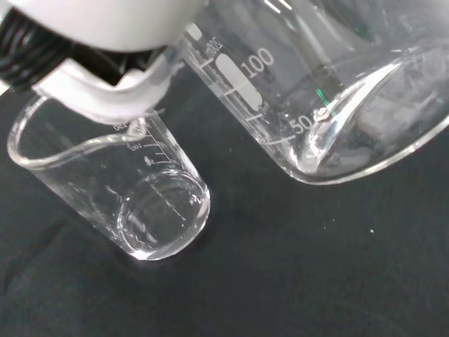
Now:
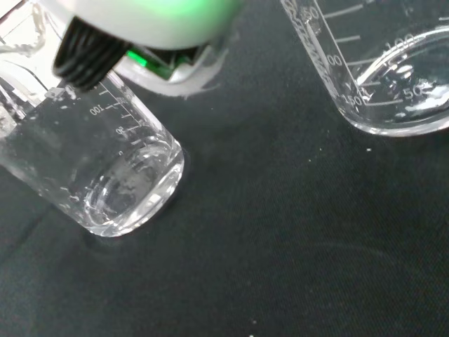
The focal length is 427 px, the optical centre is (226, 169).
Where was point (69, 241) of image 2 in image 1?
[100, 254]
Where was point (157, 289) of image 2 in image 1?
[198, 318]
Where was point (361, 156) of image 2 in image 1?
[365, 237]
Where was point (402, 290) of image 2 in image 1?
out of view
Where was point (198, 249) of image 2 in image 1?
[231, 289]
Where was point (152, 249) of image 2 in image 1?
[188, 280]
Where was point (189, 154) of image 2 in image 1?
[214, 196]
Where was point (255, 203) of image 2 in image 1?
[278, 257]
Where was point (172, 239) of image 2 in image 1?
[205, 274]
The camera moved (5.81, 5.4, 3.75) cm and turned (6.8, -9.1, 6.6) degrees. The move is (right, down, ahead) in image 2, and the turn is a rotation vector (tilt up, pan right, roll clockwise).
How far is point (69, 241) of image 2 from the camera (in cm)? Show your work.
In image 1: (100, 254)
Lens distortion: small
Corrected for the turn = (100, 254) rotated by (-6.8, 9.1, -6.6) degrees = (181, 315)
Disparity in x = 181 - 69 = 112 px
Pixels from centre = 181 - 226 = -45 px
Depth = (focal length · move right - pixels from centre · move ahead) / disparity = (427 · 5.81 - (-45) · 3.75) / 112 = (2480.87 - (-168.75)) / 112 = 2649.62 / 112 = 23.7 cm
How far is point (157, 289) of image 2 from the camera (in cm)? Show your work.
In image 1: (198, 318)
Lens distortion: small
Corrected for the turn = (198, 318) rotated by (-6.8, 9.1, -6.6) degrees = (288, 377)
Disparity in x = 288 - 157 = 131 px
Pixels from centre = 288 - 226 = 62 px
Depth = (focal length · move right - pixels from centre · move ahead) / disparity = (427 · 5.81 - 62 · 3.75) / 131 = (2480.87 - 232.5) / 131 = 2248.37 / 131 = 17.2 cm
